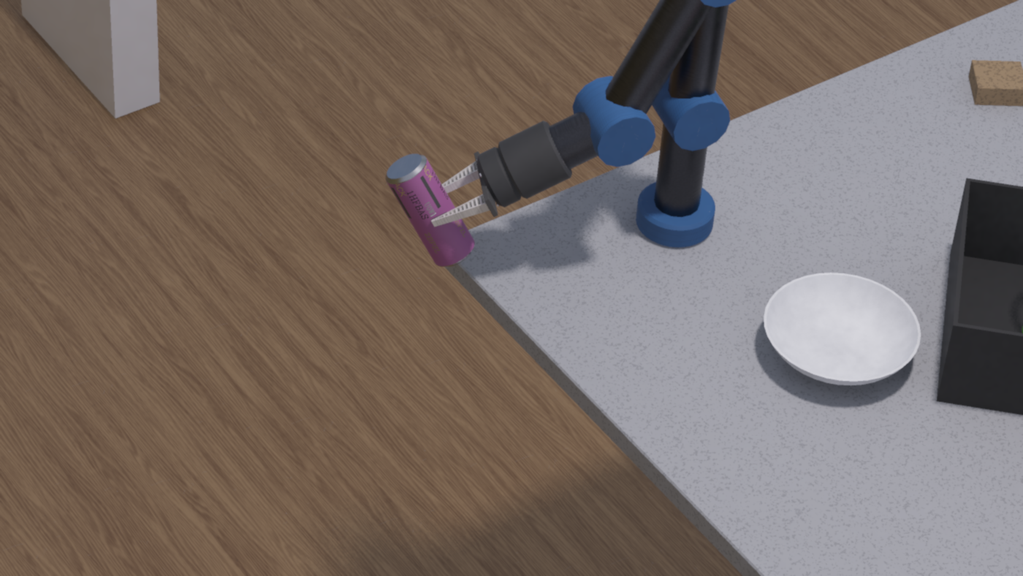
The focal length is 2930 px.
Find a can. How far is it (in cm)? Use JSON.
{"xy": [427, 206], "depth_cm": 335.5}
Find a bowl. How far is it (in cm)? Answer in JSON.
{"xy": [842, 328], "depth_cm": 342.6}
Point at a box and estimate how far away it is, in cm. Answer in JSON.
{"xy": [997, 82], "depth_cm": 374.4}
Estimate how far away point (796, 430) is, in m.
3.303
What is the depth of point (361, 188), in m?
5.003
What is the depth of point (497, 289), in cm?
344.9
